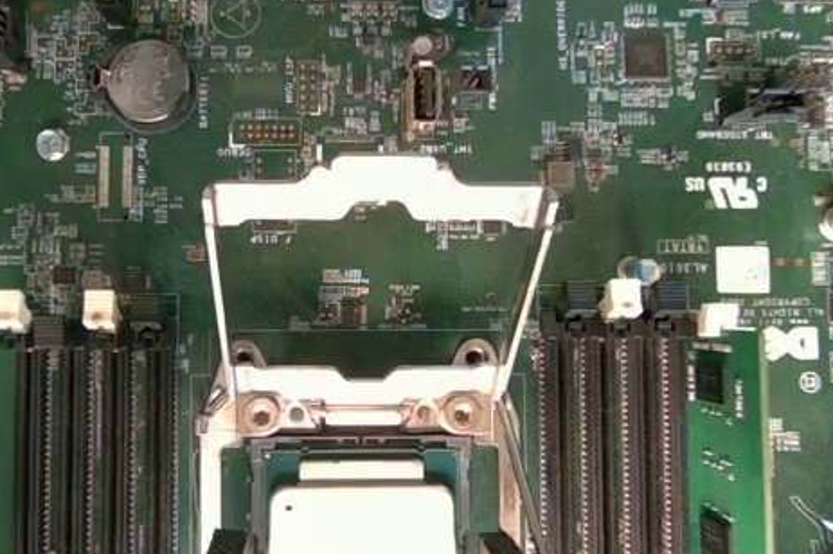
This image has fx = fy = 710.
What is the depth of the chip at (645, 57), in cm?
18.1
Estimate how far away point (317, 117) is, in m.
0.17
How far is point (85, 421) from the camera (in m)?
0.17
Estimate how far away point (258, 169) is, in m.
0.17
